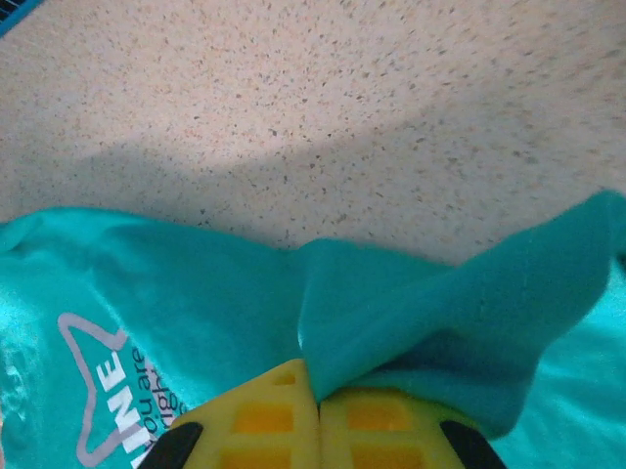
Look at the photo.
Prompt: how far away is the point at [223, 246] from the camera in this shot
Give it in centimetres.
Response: Roughly 25.8 cm

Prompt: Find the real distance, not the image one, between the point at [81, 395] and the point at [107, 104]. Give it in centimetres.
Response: Roughly 25.5 cm

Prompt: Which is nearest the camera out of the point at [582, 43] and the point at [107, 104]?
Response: The point at [582, 43]

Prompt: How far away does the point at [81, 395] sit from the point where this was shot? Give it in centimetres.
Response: Roughly 33.3 cm

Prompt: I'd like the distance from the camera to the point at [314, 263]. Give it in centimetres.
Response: Roughly 22.6 cm

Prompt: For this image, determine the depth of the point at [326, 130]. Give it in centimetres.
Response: Roughly 23.2 cm

